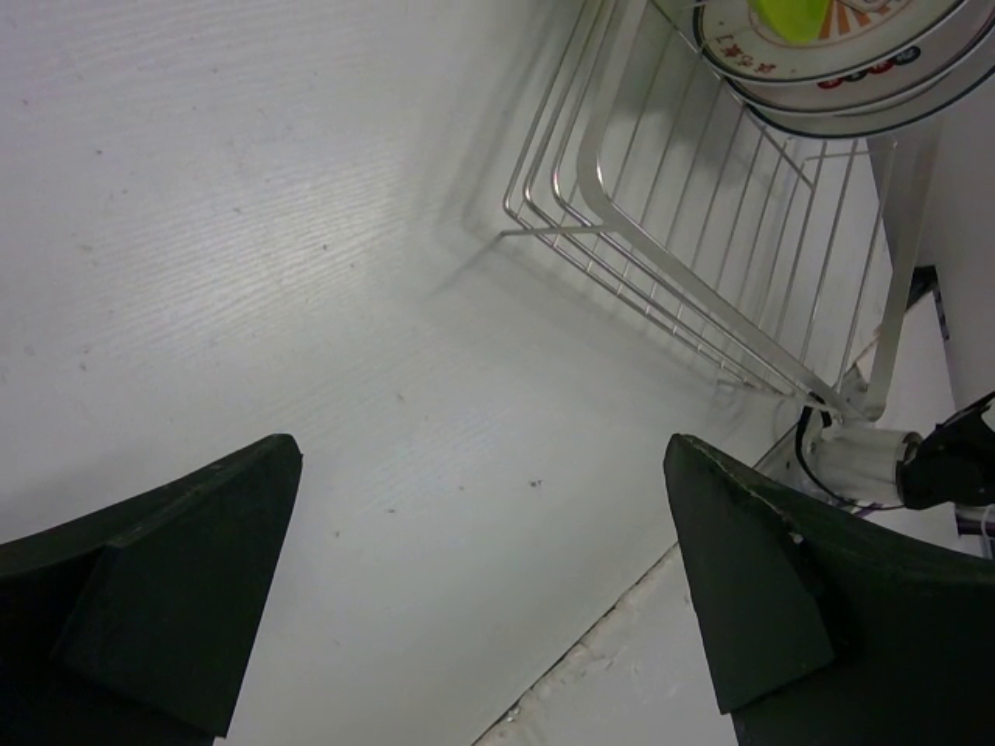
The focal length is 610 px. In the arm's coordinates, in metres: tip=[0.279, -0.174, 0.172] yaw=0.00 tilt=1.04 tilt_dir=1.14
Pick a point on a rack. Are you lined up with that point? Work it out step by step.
Rack: at (684, 233)
Going straight down, the gripper lands at: (283, 422)
Gap right in the image ≈ 0.296 m
Gap up in the image ≈ 0.133 m
Image right, in the arm's axes = (cos(yaw), sin(yaw)) = (cos(0.00), sin(0.00)) = (1.000, 0.000)
Image up, in the arm's axes = (-sin(yaw), cos(yaw)) = (0.000, 1.000)
Move = gap right × image right + gap up × image up = 0.296 × (1.000, 0.000) + 0.133 × (0.000, 1.000) = (0.296, 0.133) m
New position = tip + move = (0.279, -0.174) + (0.296, 0.133) = (0.575, -0.041) m
Distance to move = √(0.296² + 0.133²) = 0.325 m
Lined up (within 0.02 m)? 0.325 ≥ 0.02, so no
